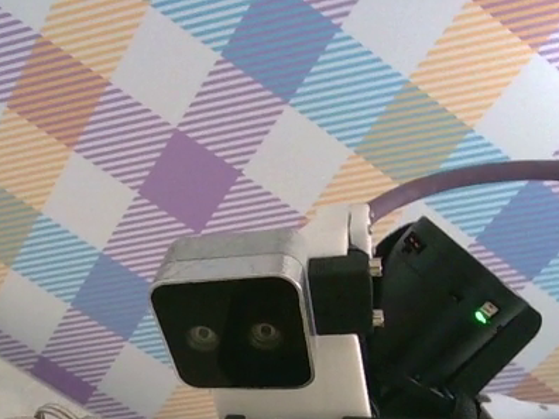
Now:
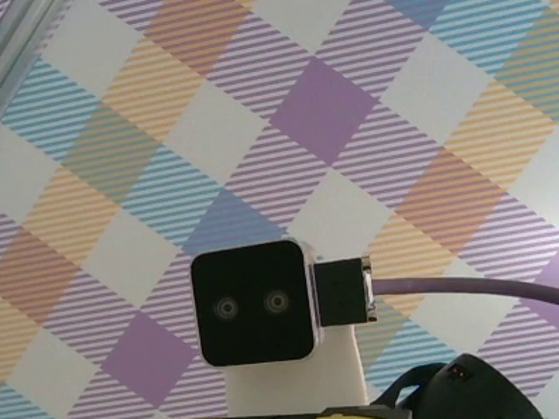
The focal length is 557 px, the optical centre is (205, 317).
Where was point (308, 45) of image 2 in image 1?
out of view
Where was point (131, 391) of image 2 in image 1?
[172, 216]
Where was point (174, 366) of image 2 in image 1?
[216, 188]
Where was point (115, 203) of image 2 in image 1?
[143, 1]
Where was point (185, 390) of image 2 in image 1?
[228, 211]
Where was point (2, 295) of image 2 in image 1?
[27, 117]
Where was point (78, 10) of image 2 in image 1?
out of view
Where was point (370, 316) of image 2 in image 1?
moved
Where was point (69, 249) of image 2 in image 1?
[96, 59]
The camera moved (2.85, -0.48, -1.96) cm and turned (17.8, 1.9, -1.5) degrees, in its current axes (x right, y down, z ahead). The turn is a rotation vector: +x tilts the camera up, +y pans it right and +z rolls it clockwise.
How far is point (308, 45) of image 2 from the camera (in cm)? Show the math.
Same point in image 1: out of view, so can't triangulate
Estimated depth ~ 61.4 cm
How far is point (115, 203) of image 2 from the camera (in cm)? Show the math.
Same point in image 1: (143, 1)
Lens distortion: small
Corrected for the turn = (143, 1) rotated by (-17.8, -1.9, 1.5) degrees = (137, 199)
Parallax in x = 137 - 115 = 22 px
Pixels from centre = 137 - 205 = -68 px
Depth = (focal length * move right - pixels from centre * move ahead) / parallax = (557 * 2.85 - (-68) * (-1.96)) / 22 = (1587.45 - 133.28) / 22 = 1454.17 / 22 = 66.1 cm
